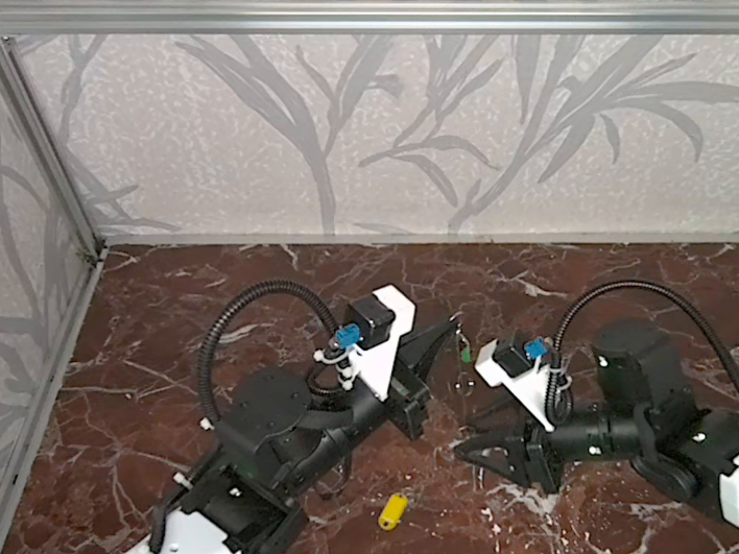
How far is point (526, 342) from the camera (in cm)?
67.8
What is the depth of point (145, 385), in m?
1.063
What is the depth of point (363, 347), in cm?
58.9
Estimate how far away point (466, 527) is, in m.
0.931
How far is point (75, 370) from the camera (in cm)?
108.1
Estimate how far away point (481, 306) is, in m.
1.155
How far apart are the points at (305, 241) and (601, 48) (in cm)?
53.8
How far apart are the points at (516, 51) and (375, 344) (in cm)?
60.5
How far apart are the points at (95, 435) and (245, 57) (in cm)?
54.2
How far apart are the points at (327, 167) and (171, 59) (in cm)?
26.7
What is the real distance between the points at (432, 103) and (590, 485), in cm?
56.5
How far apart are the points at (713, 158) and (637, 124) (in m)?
0.145
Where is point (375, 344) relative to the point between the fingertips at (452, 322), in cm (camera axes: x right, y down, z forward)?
-6.4, 1.5, -10.9
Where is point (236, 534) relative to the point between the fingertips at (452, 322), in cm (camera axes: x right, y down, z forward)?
-16.5, 15.4, -13.0
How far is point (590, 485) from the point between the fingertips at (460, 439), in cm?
28.3
